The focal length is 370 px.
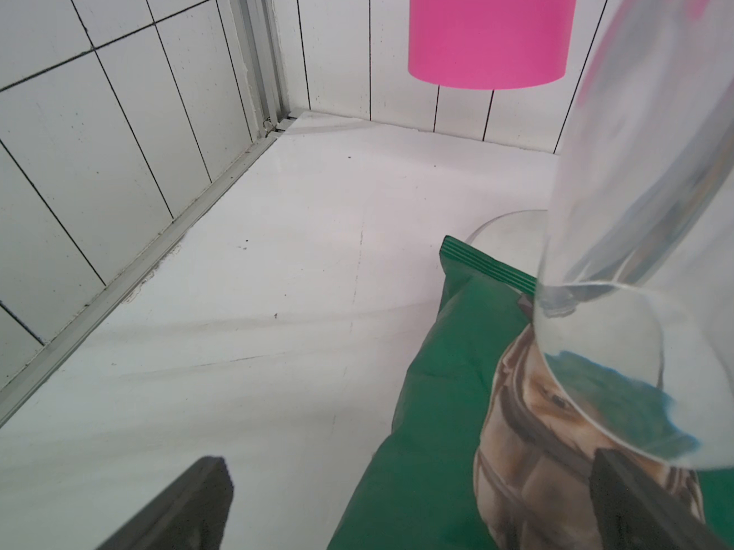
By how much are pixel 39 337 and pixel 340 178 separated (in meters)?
0.230

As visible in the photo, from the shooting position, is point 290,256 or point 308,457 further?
point 290,256

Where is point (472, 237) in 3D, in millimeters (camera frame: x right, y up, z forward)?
(79, 26, 269)

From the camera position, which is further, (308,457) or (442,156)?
(442,156)

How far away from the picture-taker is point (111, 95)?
309 millimetres

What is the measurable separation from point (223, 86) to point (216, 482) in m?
0.396

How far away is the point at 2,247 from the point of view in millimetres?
264

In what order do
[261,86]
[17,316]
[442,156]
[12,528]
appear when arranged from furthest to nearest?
[261,86], [442,156], [17,316], [12,528]

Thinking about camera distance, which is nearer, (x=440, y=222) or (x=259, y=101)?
(x=440, y=222)

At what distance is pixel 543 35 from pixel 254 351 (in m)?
0.216

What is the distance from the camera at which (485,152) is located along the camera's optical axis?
351mm

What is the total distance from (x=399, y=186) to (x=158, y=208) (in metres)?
0.214

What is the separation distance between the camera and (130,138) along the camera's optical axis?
328 millimetres

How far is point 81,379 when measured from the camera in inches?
8.61

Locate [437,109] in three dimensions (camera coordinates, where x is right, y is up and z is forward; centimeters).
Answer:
(7.2, 15.7, 36.4)

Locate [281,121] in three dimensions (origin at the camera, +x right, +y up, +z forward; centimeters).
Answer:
(-9.3, 16.2, 41.9)

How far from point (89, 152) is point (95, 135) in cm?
1.4

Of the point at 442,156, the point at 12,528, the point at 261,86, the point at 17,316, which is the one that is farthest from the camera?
the point at 261,86

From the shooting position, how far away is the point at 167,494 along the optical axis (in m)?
0.080

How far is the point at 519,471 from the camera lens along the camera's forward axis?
11.4cm

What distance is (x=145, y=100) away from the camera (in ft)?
1.094

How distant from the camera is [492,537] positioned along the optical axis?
0.104 metres

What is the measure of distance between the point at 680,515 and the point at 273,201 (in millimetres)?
295
